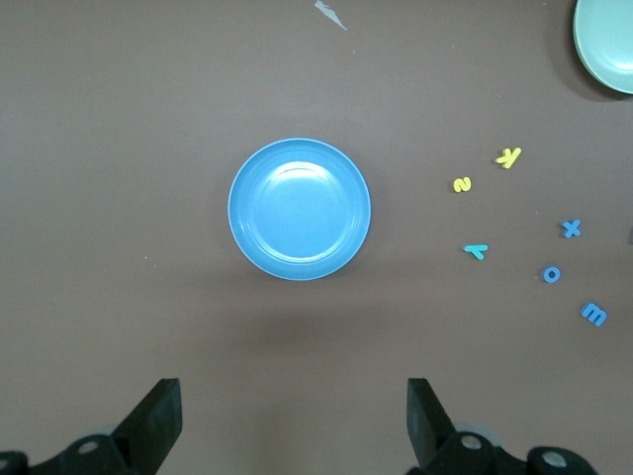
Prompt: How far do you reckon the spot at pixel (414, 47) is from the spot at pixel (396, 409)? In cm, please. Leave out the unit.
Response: 54.0

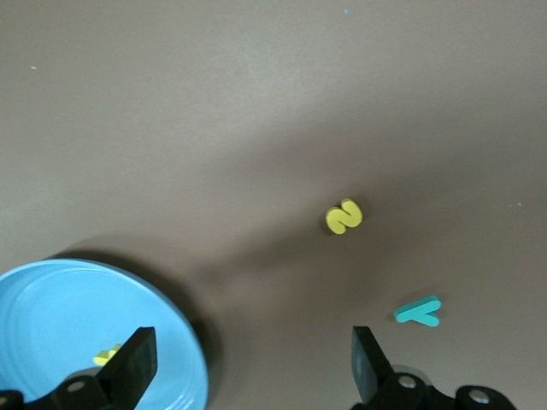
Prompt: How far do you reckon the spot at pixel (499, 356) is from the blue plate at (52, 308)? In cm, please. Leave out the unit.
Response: 37.0

